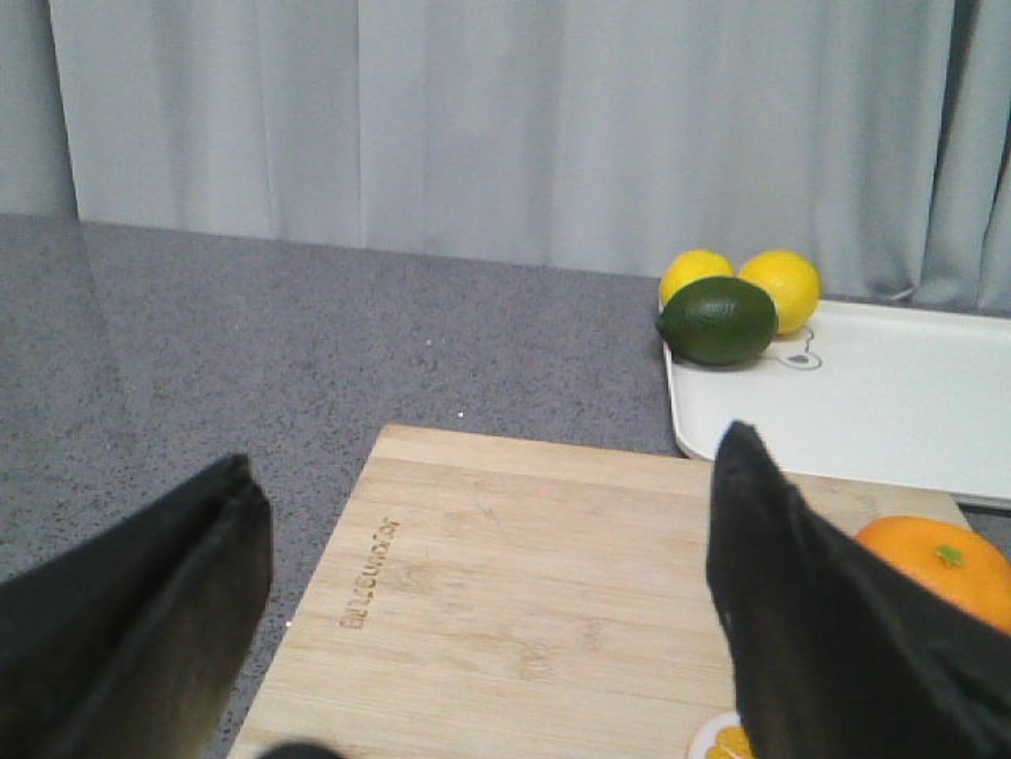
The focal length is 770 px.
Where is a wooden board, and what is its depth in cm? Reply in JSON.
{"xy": [503, 604], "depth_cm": 35.2}
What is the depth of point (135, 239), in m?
0.768
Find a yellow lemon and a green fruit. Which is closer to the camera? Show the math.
Yellow lemon: pixel (792, 280), depth ≈ 61.6 cm
Green fruit: pixel (717, 323), depth ≈ 55.8 cm
Depths: 55.8 < 61.6
Closer to the camera: green fruit
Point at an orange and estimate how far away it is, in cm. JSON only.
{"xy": [945, 557], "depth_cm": 31.5}
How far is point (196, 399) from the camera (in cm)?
51.8
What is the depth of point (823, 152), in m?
0.683
